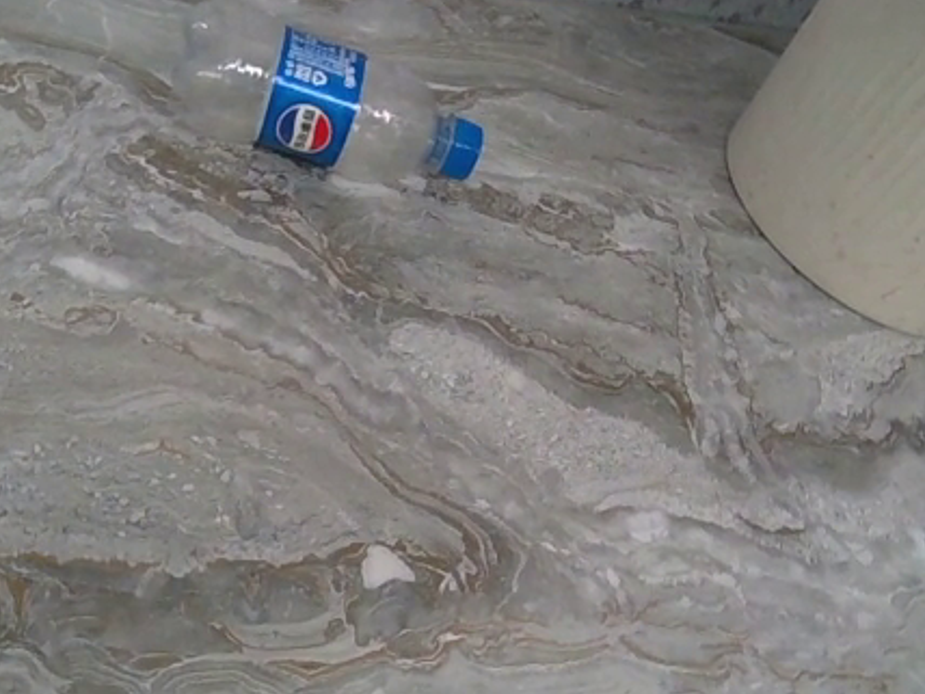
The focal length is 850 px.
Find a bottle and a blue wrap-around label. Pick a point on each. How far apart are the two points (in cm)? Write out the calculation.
Bottle: pixel (262, 83), depth ~ 40.1 cm
Blue wrap-around label: pixel (320, 76), depth ~ 40.2 cm
Difference across the image ~ 2.8 cm
Depth difference = 40.2 - 40.1 = 0.1 cm
Straight-line distance = sqrt(difference across the image**2 + depth difference**2) = sqrt(2.8**2 + 0.1**2) = 2.8 cm
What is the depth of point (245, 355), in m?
0.369
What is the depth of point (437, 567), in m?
0.343
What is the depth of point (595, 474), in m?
0.396
